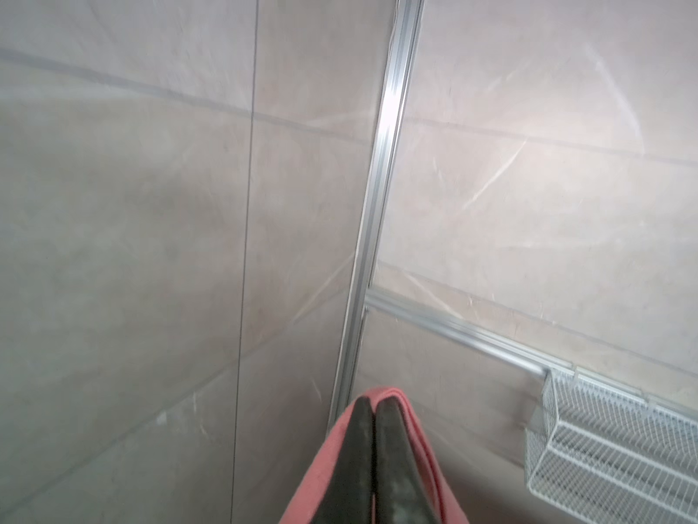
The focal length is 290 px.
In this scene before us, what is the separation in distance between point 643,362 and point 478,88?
45.3cm

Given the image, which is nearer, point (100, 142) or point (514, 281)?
point (100, 142)

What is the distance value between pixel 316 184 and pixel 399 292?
0.27m

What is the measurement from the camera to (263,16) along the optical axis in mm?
258

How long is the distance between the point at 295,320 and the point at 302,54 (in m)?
0.32

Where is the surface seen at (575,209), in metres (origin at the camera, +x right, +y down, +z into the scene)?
(0.330, -0.071, 0.394)

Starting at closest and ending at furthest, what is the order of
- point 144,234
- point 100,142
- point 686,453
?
point 100,142, point 144,234, point 686,453

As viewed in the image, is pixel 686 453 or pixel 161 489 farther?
pixel 686 453

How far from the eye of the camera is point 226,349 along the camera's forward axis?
0.34m

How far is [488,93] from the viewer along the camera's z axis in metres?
0.42

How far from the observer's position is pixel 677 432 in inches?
14.79

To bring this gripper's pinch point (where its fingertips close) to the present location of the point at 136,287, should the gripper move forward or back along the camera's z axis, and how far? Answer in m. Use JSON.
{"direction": "forward", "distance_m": 0.143}

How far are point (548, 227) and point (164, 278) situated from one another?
0.48m

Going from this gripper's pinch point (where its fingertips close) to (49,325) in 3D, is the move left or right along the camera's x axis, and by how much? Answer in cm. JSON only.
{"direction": "left", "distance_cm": 19.2}

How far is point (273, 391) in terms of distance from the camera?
45.0 centimetres

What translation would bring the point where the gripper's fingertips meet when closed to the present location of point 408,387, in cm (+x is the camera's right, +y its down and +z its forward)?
(11.8, 19.6, 51.4)

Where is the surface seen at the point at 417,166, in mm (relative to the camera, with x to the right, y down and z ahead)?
(121, -157, 498)

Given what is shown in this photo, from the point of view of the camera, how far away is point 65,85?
0.17m

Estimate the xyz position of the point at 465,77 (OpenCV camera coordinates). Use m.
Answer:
(0.182, -0.268, 0.431)

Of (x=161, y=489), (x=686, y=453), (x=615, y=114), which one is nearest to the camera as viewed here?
(x=161, y=489)

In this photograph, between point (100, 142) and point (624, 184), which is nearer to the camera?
point (100, 142)

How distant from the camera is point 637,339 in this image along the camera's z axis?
15.42 inches

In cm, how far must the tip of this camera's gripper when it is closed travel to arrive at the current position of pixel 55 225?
21.3

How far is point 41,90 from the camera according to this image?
0.17m

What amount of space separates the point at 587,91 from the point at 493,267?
262 mm

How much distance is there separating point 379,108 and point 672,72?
38.4 cm

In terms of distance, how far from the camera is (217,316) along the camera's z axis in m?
0.32
